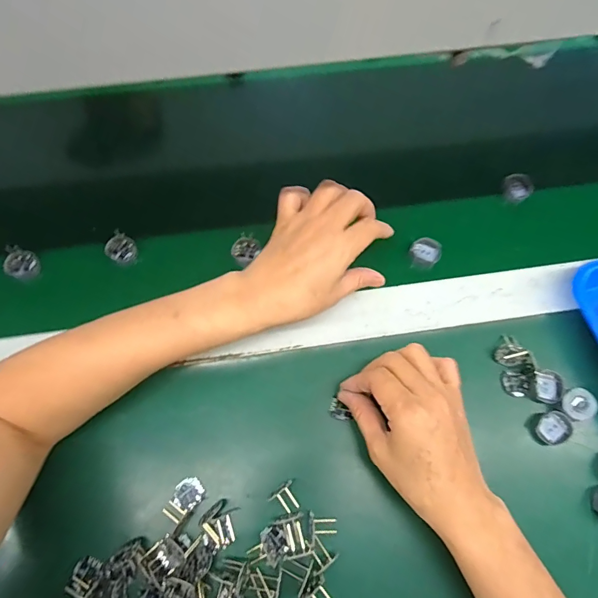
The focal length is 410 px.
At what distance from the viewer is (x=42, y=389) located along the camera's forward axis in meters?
0.273

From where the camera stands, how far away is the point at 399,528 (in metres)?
0.320

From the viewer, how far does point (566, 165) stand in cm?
128.6

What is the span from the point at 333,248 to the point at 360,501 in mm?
206

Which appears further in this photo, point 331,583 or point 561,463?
point 561,463

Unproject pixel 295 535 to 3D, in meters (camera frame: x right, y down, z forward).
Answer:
(-0.003, 0.187, 0.322)

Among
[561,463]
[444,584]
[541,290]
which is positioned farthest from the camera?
[541,290]

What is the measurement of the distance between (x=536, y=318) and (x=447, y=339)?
8.9 centimetres

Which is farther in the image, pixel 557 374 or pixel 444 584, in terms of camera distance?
pixel 557 374

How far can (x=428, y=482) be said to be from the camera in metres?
0.275

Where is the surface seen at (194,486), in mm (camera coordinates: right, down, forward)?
(-86, 156, 337)

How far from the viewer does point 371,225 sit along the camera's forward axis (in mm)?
348

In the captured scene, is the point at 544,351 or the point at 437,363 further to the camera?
the point at 544,351

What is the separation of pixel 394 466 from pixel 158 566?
0.198 metres

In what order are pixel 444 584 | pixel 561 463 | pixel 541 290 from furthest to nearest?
pixel 541 290 → pixel 561 463 → pixel 444 584

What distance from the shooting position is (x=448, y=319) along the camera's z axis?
0.391 metres

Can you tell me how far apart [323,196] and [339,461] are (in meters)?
0.226

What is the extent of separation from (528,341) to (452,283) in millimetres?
86

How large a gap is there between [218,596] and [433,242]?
364 mm

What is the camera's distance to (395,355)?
1.079 ft

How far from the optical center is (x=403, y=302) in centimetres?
40.0

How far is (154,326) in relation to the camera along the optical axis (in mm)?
301

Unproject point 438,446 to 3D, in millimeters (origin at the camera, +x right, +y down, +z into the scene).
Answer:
(95, 100, 275)
